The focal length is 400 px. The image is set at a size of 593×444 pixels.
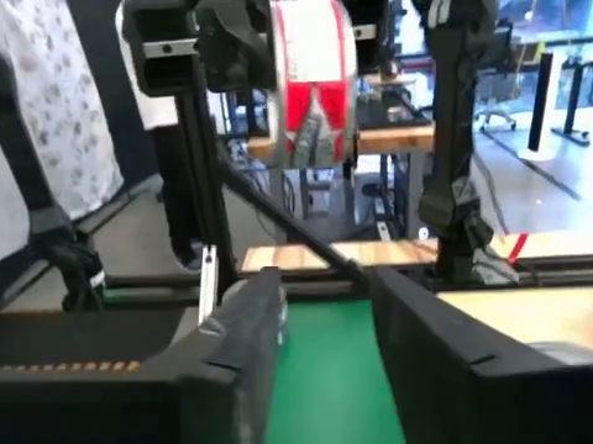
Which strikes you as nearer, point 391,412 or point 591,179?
point 391,412

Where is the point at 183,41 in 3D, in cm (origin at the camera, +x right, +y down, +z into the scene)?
(-7.5, -12.1, 26.6)

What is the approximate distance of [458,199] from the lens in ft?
1.809

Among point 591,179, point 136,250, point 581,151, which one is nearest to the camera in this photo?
point 136,250

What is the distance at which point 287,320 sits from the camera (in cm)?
59.3

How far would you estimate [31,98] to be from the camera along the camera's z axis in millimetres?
2601

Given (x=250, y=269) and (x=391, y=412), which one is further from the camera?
(x=250, y=269)

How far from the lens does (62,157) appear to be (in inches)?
112.77

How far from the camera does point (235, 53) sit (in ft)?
0.841

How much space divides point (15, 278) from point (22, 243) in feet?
0.653

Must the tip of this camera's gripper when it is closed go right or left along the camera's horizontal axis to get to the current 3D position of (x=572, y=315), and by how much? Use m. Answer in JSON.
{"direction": "right", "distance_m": 0.220}

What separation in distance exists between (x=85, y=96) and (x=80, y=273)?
9.865ft

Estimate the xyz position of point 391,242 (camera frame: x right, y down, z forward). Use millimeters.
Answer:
(181, 39, 772)

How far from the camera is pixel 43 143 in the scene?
2.694 metres

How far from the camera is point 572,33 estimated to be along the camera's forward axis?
148.46 inches

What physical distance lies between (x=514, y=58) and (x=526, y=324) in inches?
154.38

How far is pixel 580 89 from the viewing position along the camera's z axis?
3615 millimetres

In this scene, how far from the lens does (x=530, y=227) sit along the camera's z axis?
2.418 metres

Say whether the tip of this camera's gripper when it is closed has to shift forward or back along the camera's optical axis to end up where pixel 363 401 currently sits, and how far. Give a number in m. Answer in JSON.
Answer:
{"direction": "forward", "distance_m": 0.341}

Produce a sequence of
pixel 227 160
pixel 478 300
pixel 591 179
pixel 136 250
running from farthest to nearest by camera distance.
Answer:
pixel 591 179 > pixel 136 250 > pixel 227 160 > pixel 478 300

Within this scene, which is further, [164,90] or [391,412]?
[391,412]

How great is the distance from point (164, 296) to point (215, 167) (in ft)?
0.808

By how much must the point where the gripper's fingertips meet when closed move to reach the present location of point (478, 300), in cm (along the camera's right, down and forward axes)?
(15.5, 5.3, 25.4)

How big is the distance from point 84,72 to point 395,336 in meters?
3.659

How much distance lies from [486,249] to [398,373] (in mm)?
607

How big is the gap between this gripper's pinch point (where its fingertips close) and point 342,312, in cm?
50.4

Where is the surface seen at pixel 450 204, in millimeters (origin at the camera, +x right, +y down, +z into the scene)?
(213, -25, 555)
